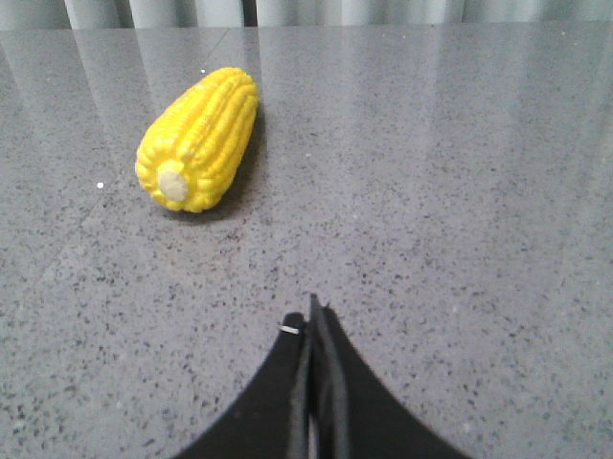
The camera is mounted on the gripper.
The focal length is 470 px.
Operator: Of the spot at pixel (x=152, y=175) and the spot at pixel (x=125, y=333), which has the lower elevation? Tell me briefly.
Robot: The spot at pixel (x=125, y=333) is lower.
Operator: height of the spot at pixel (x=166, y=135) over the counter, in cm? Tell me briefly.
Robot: Its height is 4.7 centimetres.
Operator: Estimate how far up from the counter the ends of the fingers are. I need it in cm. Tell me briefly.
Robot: The tips are 5.1 centimetres up.
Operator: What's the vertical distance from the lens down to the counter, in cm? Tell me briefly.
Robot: It's 14.2 centimetres up.
